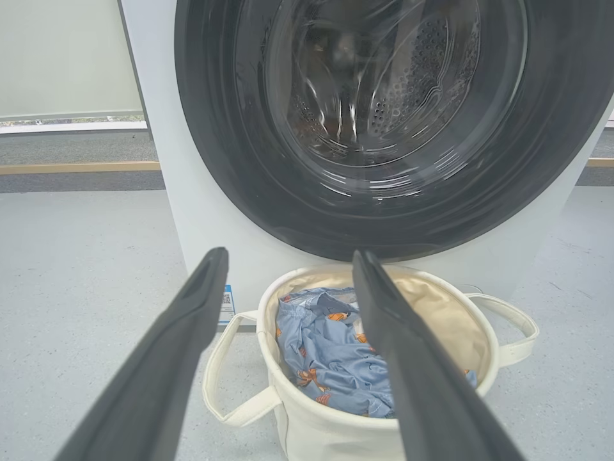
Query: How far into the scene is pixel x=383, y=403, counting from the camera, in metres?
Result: 0.331
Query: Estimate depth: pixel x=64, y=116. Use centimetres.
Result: 115.7
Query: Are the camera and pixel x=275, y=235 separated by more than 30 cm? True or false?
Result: true
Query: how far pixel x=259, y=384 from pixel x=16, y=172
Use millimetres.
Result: 1206
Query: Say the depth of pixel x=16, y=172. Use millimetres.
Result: 1080
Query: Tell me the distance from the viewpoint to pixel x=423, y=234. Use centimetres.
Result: 44.4
